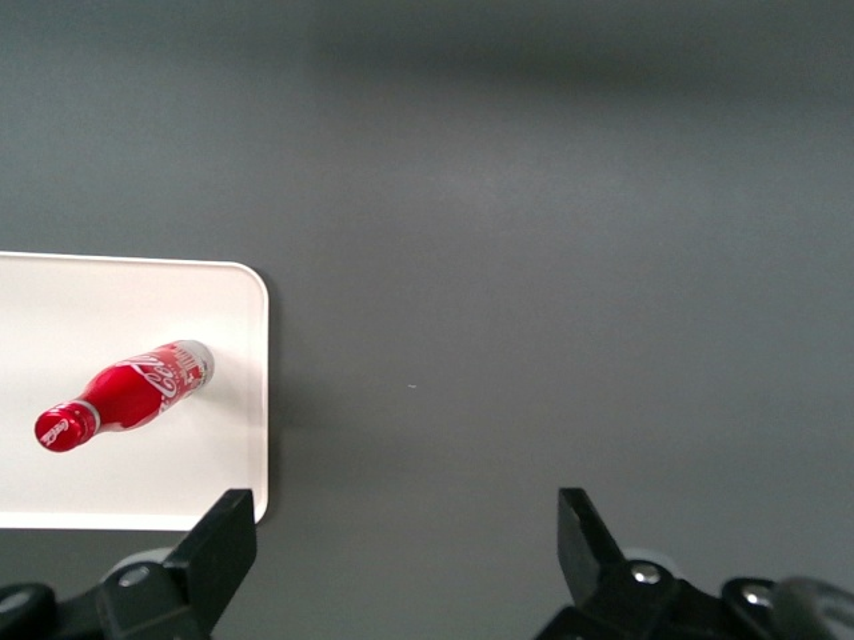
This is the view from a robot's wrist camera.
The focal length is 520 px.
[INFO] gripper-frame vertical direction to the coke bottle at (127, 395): down
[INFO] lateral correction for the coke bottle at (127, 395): left
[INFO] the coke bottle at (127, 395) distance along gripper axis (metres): 0.206
